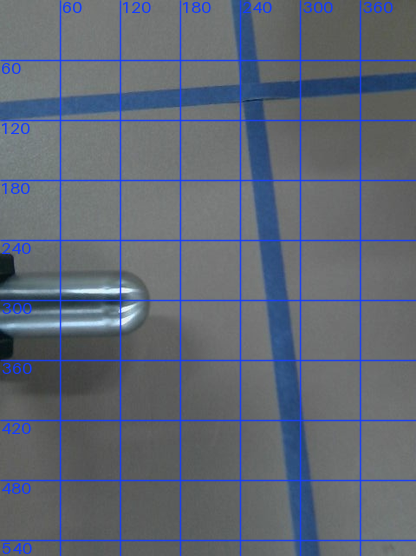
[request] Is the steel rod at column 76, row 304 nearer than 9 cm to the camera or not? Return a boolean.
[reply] false
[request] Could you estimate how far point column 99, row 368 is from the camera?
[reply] around 17.0 cm
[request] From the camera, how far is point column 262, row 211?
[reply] around 18.5 cm
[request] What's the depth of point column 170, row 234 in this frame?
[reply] around 18.3 cm
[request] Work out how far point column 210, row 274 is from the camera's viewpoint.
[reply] around 17.9 cm
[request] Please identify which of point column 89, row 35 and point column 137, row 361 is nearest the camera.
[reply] point column 137, row 361
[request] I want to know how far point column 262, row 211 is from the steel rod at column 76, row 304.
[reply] around 9.3 cm
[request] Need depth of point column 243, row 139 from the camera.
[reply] around 19.3 cm
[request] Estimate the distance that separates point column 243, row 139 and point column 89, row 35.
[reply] around 9.7 cm
